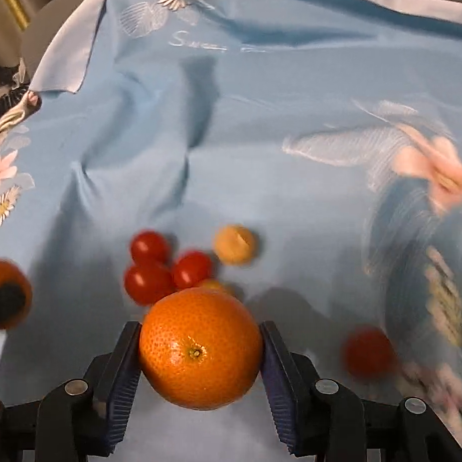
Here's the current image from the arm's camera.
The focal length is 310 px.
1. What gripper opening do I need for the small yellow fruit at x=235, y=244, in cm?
To grasp the small yellow fruit at x=235, y=244, the gripper must open about 2.9 cm.
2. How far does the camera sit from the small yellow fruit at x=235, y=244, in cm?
In camera coordinates, the small yellow fruit at x=235, y=244 has a depth of 19.1 cm.
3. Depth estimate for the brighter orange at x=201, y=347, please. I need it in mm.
The brighter orange at x=201, y=347 has a depth from the camera of 92 mm.
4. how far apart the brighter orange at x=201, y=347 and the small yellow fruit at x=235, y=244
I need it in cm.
The Euclidean distance from the brighter orange at x=201, y=347 to the small yellow fruit at x=235, y=244 measures 10.7 cm.
